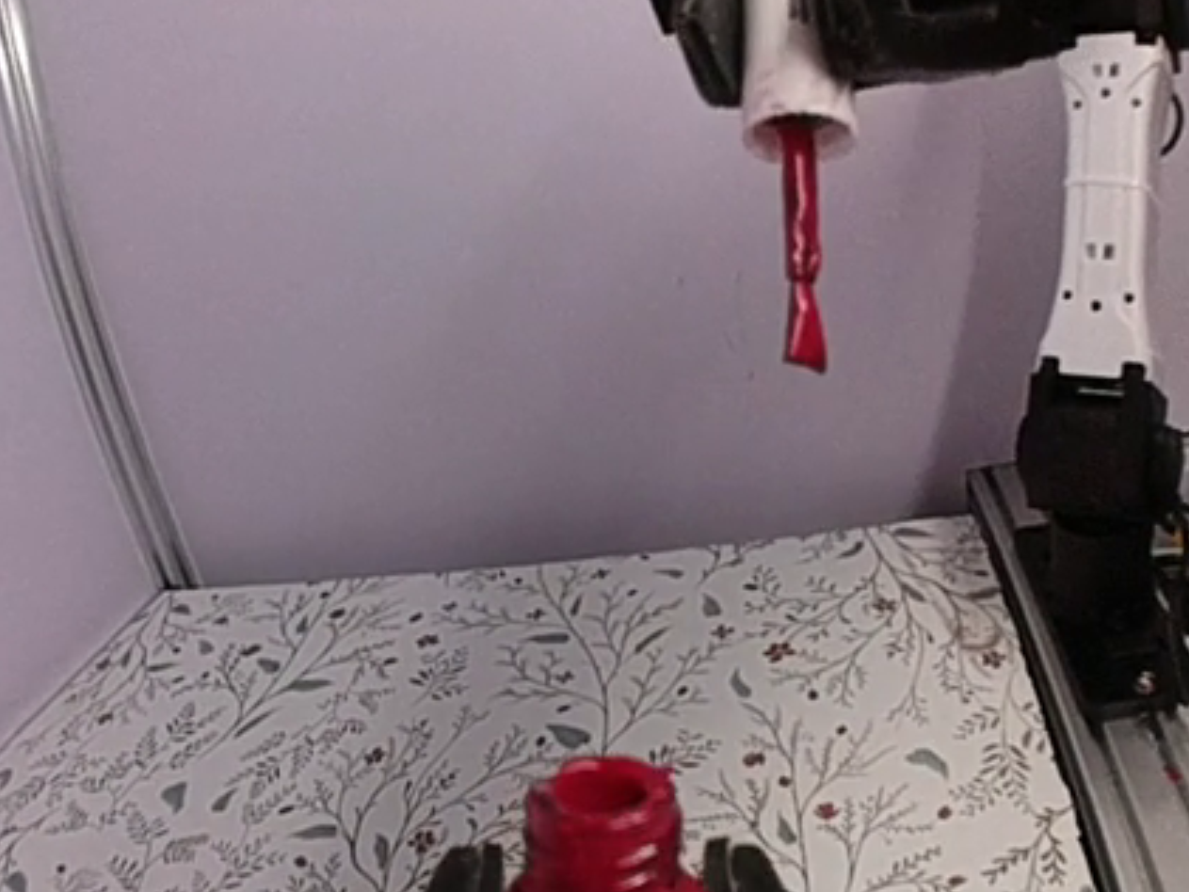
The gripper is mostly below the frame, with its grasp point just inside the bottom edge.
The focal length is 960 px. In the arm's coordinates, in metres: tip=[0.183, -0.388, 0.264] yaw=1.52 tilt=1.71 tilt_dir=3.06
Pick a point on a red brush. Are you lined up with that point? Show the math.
Red brush: pixel (806, 306)
Where the gripper would land if lowered straight down: below the picture
Error right in the picture ≈ 0.037 m
Error up in the picture ≈ 0.049 m
Picture right, in the arm's axes = (cos(yaw), sin(yaw)) = (cos(1.52), sin(1.52)) = (0.051, 0.999)
Picture up, in the arm's axes = (-sin(yaw), cos(yaw)) = (-0.999, 0.051)
Move = error right * picture right + error up * picture up = 0.037 * (0.051, 0.999) + 0.049 * (-0.999, 0.051) = (-0.047, 0.039) m
Goal = tip + move = (0.183, -0.388) + (-0.047, 0.039) = (0.136, -0.349) m
Length of the move = sqrt((-0.047)^2 + 0.039^2) = 0.061 m
Lined up (within 0.02 m)? 0.061 >= 0.02, so no
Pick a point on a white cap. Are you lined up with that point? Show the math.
White cap: pixel (786, 71)
Where the gripper would land if lowered straight down: below the picture
Error right in the picture ≈ 0.041 m
Error up in the picture ≈ 0.055 m
Picture right, in the arm's axes = (cos(yaw), sin(yaw)) = (cos(1.52), sin(1.52)) = (0.051, 0.999)
Picture up, in the arm's axes = (-sin(yaw), cos(yaw)) = (-0.999, 0.051)
Move = error right * picture right + error up * picture up = 0.041 * (0.051, 0.999) + 0.055 * (-0.999, 0.051) = (-0.053, 0.044) m
Goal = tip + move = (0.183, -0.388) + (-0.053, 0.044) = (0.130, -0.344) m
Length of the move = sqrt((-0.053)^2 + 0.044^2) = 0.069 m
Lined up (within 0.02 m)? 0.069 >= 0.02, so no
